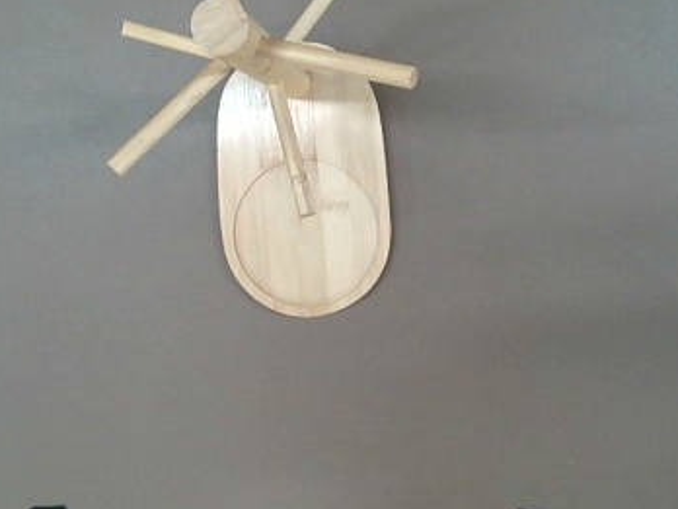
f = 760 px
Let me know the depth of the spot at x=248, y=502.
65.9 cm
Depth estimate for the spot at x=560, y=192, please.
61.4 cm
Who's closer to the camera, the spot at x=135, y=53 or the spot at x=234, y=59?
the spot at x=234, y=59
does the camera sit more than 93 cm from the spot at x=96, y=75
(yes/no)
no
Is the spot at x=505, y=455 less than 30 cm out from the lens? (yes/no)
no
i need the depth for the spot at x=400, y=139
61.2 cm
